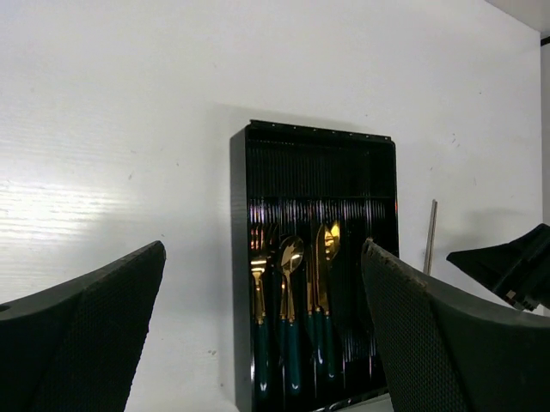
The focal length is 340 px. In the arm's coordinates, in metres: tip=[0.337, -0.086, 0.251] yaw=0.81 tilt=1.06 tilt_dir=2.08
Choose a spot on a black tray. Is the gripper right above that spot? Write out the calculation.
Black tray: pixel (298, 176)
Going straight down, the gripper lands at: (166, 243)
Offset right in the picture ≈ 0.157 m
Offset up in the picture ≈ 0.087 m
Picture right, in the arm's axes = (cos(yaw), sin(yaw)) = (cos(0.81), sin(0.81)) = (0.689, 0.724)
Picture up, in the arm's axes = (-sin(yaw), cos(yaw)) = (-0.724, 0.689)
Move = offset right × picture right + offset up × picture up = 0.157 × (0.689, 0.724) + 0.087 × (-0.724, 0.689) = (0.045, 0.174) m
Goal = tip + move = (0.337, -0.086) + (0.045, 0.174) = (0.382, 0.088) m
Distance to move = √(0.045² + 0.174²) = 0.180 m
Lined up (within 0.02 m)? 0.180 ≥ 0.02, so no
